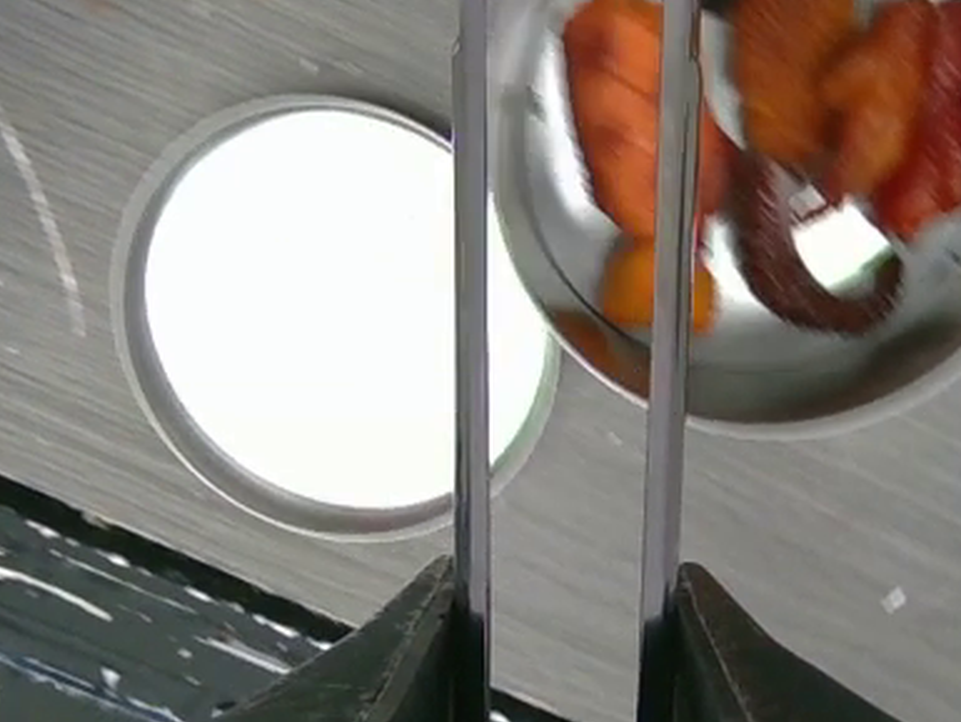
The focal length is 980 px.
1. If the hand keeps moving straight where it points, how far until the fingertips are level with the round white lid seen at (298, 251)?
~0.163 meters
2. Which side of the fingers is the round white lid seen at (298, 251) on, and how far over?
0.085 meters left
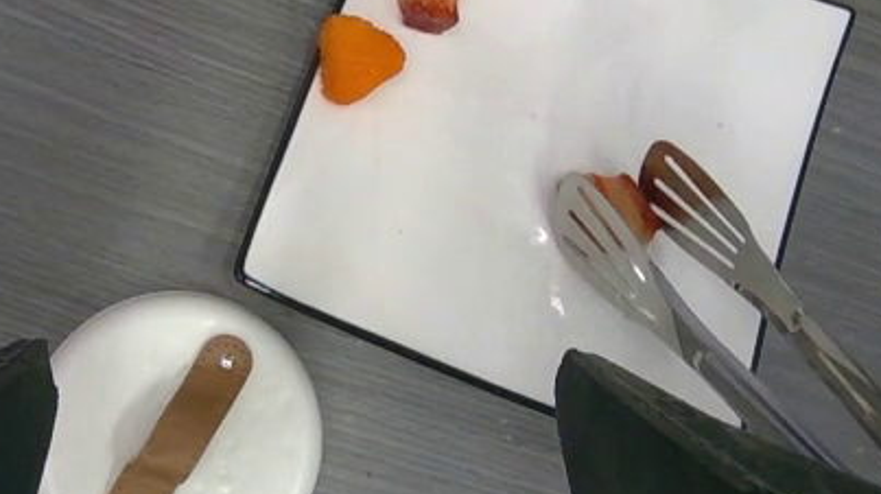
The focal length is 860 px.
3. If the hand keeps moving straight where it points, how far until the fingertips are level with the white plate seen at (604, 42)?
~0.224 meters
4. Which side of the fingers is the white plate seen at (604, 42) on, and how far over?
0.125 meters right
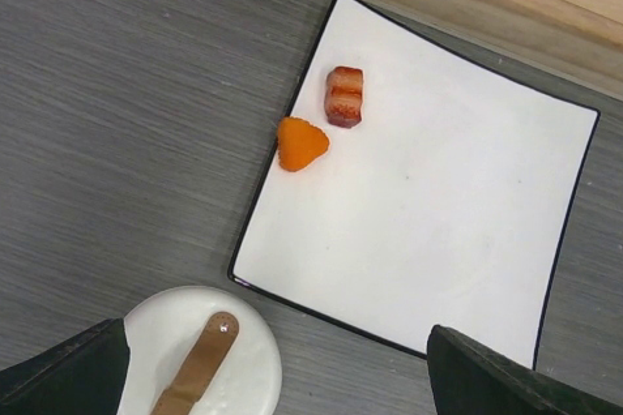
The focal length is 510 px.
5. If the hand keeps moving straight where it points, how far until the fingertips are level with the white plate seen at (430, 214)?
~0.175 meters
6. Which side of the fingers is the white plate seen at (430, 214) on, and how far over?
0.103 meters right
